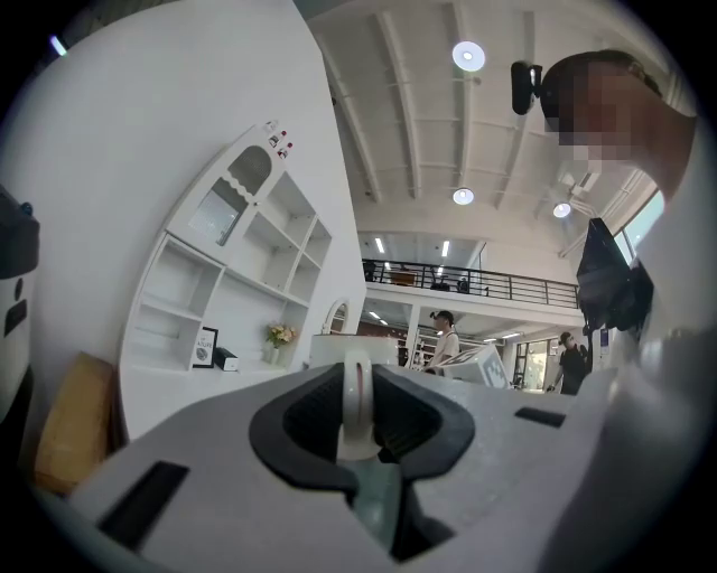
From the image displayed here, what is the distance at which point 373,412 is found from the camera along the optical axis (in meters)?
0.093

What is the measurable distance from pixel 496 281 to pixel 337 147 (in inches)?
221.28

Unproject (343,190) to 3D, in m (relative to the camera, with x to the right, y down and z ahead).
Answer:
(-0.182, -1.206, 2.087)

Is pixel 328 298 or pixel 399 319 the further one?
pixel 399 319

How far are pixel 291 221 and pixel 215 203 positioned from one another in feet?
2.362

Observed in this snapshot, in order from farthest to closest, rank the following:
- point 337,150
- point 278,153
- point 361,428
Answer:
1. point 337,150
2. point 278,153
3. point 361,428

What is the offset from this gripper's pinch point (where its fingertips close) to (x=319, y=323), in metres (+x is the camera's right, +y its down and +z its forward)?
(-0.431, 0.439, 1.751)

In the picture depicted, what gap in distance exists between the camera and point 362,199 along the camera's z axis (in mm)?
6979

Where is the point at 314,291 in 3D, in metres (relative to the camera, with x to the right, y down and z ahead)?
(-0.335, 0.083, 1.294)

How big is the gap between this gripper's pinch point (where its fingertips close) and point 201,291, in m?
0.905

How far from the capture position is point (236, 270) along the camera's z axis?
2.253ft

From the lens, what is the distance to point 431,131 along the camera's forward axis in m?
3.682

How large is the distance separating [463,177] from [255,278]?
6.454 m

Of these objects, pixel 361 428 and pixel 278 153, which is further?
pixel 278 153

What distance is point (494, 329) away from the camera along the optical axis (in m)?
5.361

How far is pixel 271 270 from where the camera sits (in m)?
1.092

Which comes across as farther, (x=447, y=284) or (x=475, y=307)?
(x=447, y=284)

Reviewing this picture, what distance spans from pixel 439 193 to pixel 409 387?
7.298 metres

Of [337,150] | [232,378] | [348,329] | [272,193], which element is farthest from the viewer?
[348,329]

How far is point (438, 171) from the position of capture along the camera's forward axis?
192.01 inches

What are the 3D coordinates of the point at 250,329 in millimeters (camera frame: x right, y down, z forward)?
(-741, 340, 1036)

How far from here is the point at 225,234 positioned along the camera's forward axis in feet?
1.976

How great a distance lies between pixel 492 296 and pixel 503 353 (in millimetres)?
3356

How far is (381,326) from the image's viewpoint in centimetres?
672.3

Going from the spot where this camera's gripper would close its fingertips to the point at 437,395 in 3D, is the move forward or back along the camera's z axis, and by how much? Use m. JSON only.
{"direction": "back", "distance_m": 0.047}

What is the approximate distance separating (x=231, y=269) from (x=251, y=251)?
0.379 m

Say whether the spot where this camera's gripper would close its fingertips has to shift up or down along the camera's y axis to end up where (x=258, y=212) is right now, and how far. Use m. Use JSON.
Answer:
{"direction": "up", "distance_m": 0.408}
